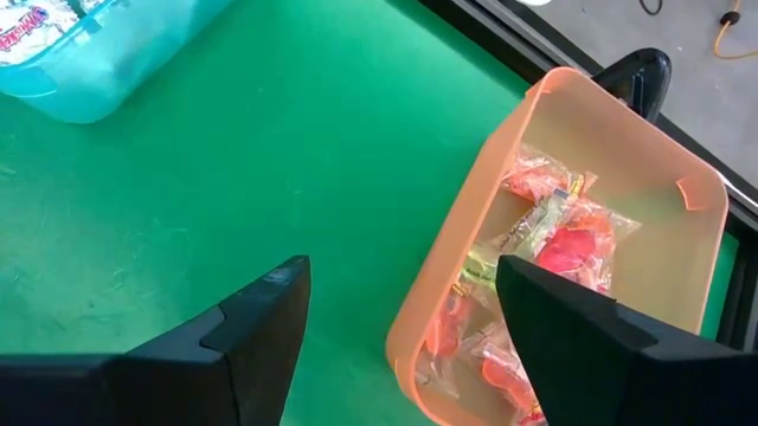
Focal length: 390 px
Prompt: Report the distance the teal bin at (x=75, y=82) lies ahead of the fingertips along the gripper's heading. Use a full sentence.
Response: Along where the gripper points, the separation between its tips and the teal bin at (x=75, y=82) is 7.3 cm.

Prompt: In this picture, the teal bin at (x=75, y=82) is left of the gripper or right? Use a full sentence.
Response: In the photo, the teal bin at (x=75, y=82) is found to the left of the gripper.

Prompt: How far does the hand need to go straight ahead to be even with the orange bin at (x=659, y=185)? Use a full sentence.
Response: In the gripper's forward direction, the gap from the tips to the orange bin at (x=659, y=185) measures 13.3 cm.

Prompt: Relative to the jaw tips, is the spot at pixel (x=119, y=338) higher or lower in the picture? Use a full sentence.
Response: In the picture, the spot at pixel (x=119, y=338) appears lower than the jaw tips.

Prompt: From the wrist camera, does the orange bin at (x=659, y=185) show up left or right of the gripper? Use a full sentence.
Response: In the photo, the orange bin at (x=659, y=185) is found to the right of the gripper.

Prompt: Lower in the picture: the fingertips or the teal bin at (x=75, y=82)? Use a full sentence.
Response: The fingertips are lower in the picture.

